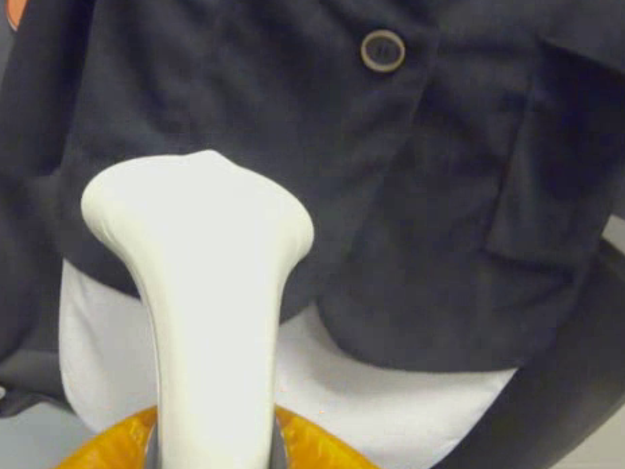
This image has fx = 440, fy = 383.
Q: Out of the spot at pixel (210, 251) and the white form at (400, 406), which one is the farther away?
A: The white form at (400, 406).
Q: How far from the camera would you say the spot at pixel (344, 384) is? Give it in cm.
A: 25.8 centimeters.
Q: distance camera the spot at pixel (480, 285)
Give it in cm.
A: 23.9 centimeters.
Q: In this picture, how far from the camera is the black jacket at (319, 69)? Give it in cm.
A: 19.9 centimeters.
